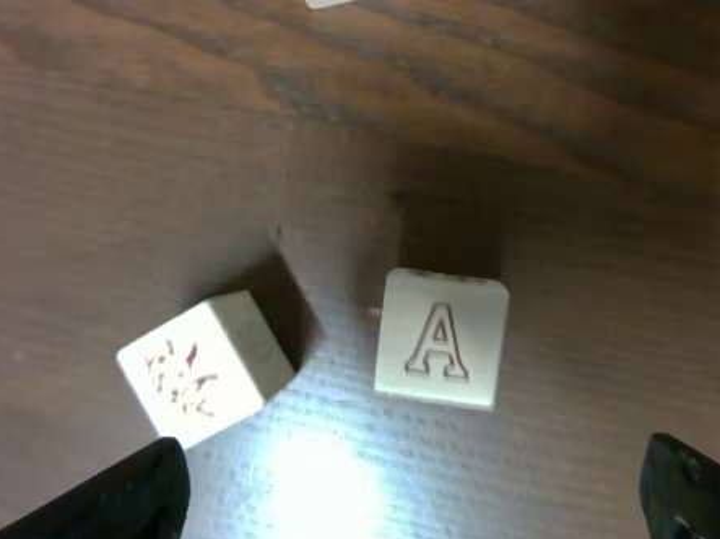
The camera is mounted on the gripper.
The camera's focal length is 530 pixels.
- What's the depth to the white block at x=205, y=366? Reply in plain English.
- In this image, the depth of the white block at x=205, y=366 is roughly 13 cm.
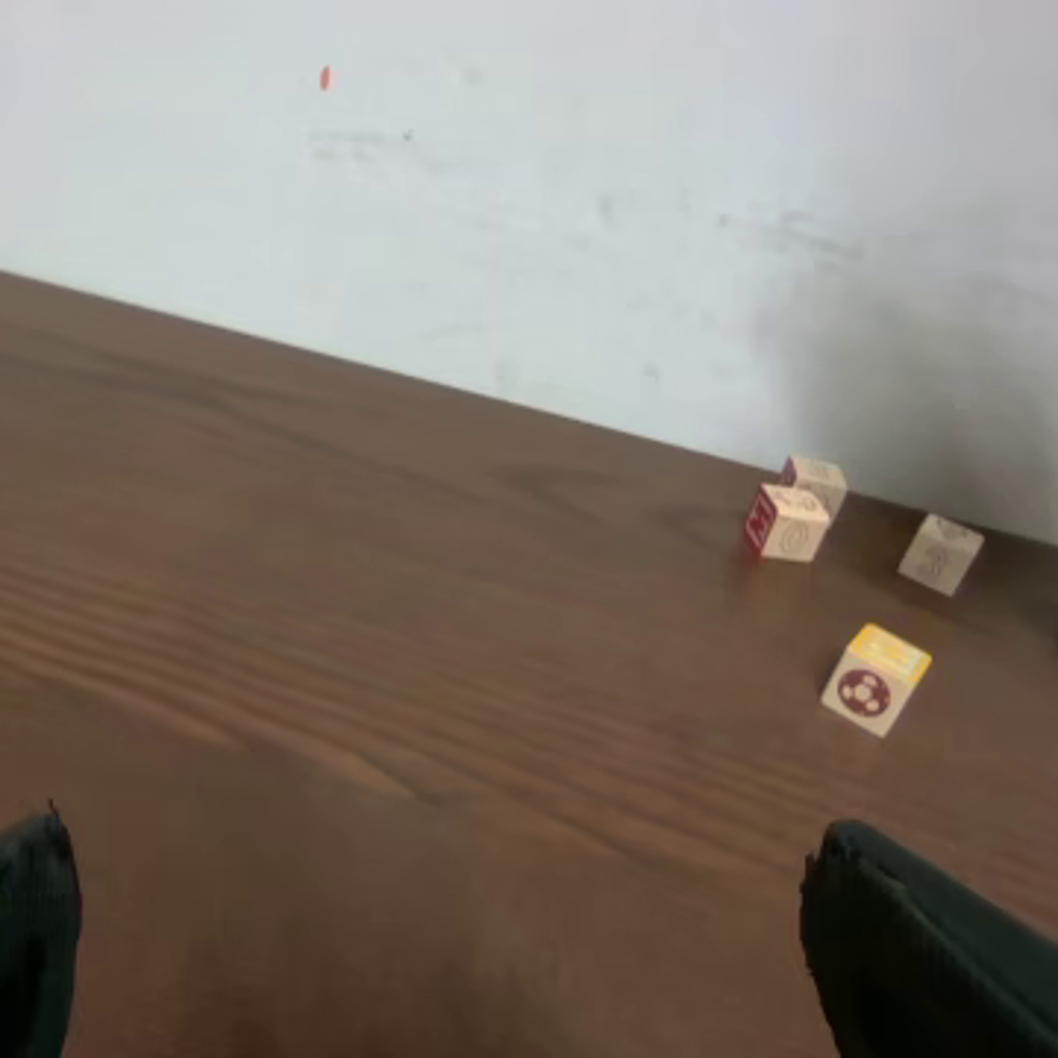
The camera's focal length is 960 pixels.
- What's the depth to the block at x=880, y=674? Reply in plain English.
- In this image, the depth of the block at x=880, y=674 is roughly 39 cm.
